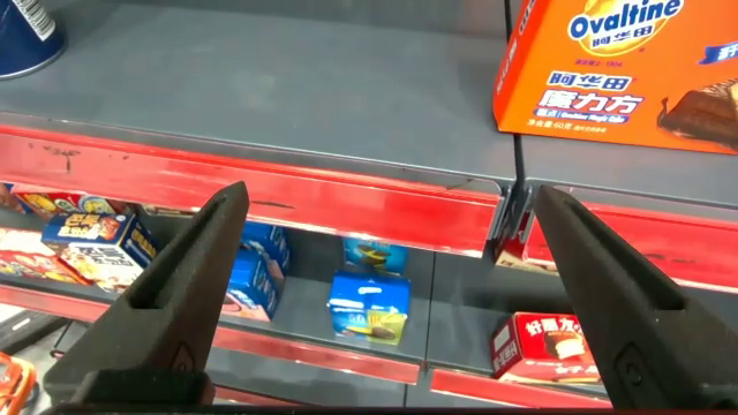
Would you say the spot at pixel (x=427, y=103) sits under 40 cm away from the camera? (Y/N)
Y
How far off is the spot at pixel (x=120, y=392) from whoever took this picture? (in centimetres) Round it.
Close to 6 cm.
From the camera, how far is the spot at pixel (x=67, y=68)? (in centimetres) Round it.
It's 26 cm away.
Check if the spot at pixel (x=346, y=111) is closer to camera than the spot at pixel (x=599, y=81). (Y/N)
N
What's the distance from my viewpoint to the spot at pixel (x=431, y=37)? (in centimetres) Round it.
Estimated at 28 cm.
